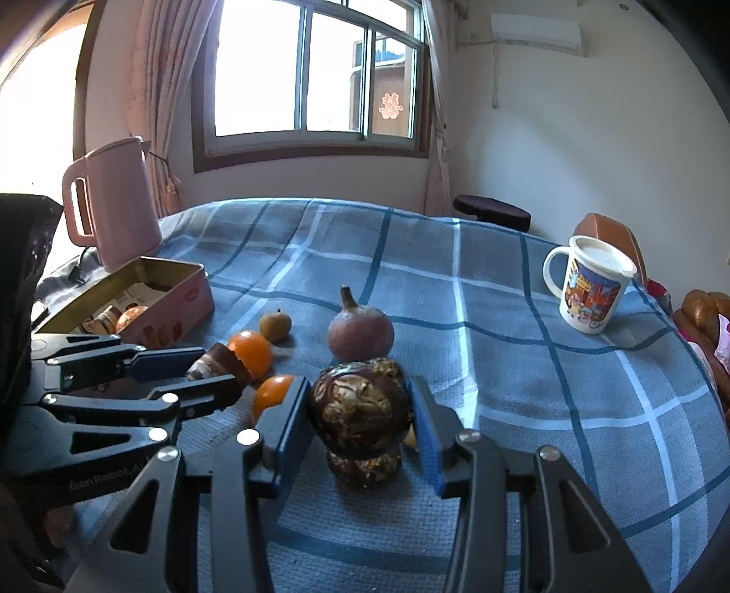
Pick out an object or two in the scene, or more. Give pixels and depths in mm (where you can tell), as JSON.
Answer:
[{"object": "window", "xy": [393, 106]}, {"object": "dark chestnut-like fruit", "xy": [361, 406], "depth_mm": 97}, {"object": "pink kettle", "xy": [114, 205]}]

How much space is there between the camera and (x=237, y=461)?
63mm

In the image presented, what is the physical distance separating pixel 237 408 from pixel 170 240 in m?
0.426

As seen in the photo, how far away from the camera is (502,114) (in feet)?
5.460

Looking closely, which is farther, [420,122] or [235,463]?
[420,122]

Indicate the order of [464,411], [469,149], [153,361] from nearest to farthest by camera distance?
[153,361] < [464,411] < [469,149]

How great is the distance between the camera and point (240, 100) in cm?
97.5

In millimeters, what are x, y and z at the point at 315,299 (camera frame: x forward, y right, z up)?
(286, -42, 14)

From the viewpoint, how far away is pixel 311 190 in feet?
4.775

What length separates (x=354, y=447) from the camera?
9.5cm

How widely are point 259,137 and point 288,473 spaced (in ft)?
4.844

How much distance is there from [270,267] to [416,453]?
0.917 feet

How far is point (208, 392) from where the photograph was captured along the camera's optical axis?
0.124 meters

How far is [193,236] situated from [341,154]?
1.354 metres

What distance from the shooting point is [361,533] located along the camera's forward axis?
109 mm

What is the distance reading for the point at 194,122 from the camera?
0.817 metres

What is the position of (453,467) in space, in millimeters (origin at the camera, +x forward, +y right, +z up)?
(65, 27, -43)

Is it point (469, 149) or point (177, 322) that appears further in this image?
point (469, 149)
